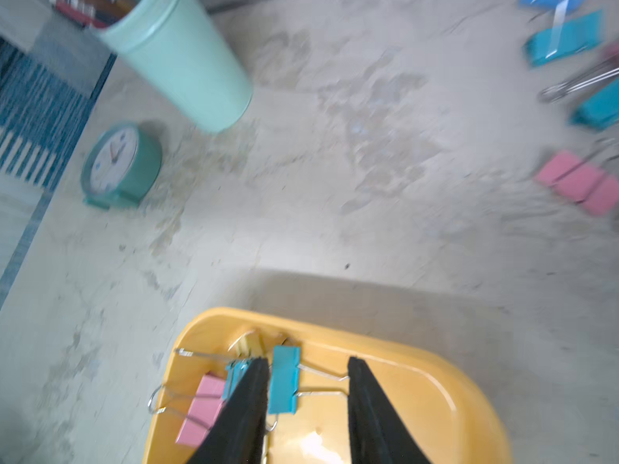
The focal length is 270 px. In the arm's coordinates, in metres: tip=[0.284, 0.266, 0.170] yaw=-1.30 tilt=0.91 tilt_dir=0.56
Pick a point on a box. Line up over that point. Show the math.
Box: at (424, 404)
Spot straight below the gripper: (371, 357)
Error right in the picture ≈ 0.039 m
Error up in the picture ≈ -0.031 m
Picture right, in the arm's axes = (cos(yaw), sin(yaw)) = (cos(-1.30), sin(-1.30)) = (0.267, -0.964)
Picture up, in the arm's axes = (-sin(yaw), cos(yaw)) = (0.964, 0.267)
Move = error right × picture right + error up × picture up = 0.039 × (0.267, -0.964) + (-0.031) × (0.964, 0.267) = (-0.019, -0.046) m
Target = tip + move = (0.284, 0.266) + (-0.019, -0.046) = (0.265, 0.220) m
Length of the move = √((-0.019)² + (-0.046)²) = 0.050 m
Lined up before the move (within 0.02 m)? 0.050 ≥ 0.02, so no
